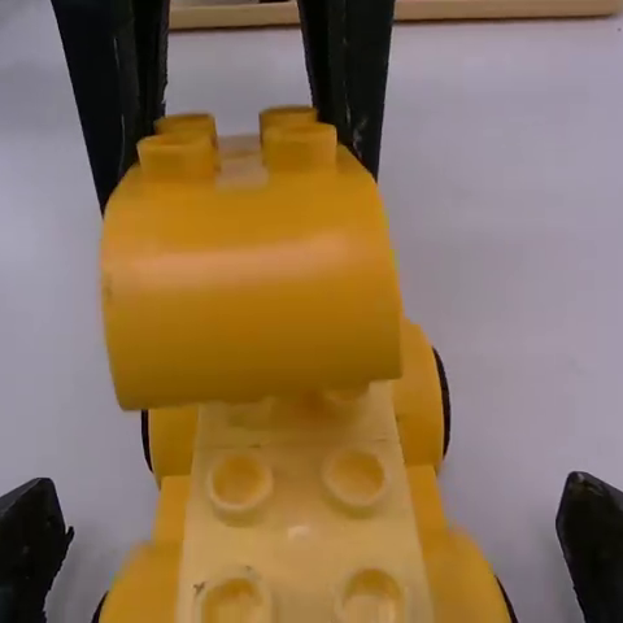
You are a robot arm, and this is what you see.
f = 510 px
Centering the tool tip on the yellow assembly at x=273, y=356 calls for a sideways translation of 0.005 m to the left.
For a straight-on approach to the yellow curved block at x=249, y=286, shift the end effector 0.008 m to the left and 0.049 m up.
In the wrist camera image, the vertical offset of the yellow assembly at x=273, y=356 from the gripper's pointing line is 0.042 m up.
